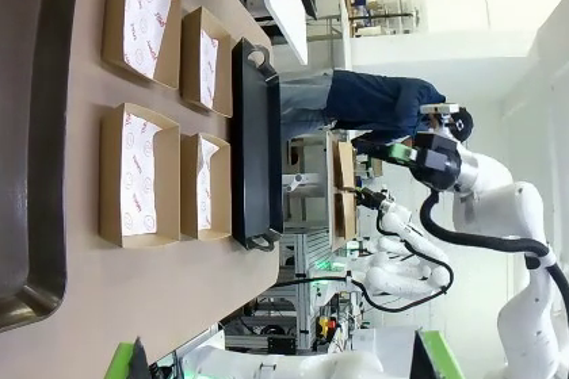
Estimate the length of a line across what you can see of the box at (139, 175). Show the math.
Real span ≈ 15.7 cm
Opposite edges: (139, 106), (139, 247)
Apparent span = 247 - 106 = 141 px
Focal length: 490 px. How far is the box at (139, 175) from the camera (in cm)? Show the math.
Distance = focal length * real span / apparent span = 490 * 15.7 / 141 = 54.6 cm
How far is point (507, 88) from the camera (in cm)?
471.0
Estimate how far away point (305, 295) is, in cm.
257.7
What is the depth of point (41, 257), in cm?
35.8
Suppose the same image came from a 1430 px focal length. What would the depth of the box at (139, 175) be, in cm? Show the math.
Distance = focal length * real span / apparent span = 1430 * 15.7 / 141 = 159.2 cm
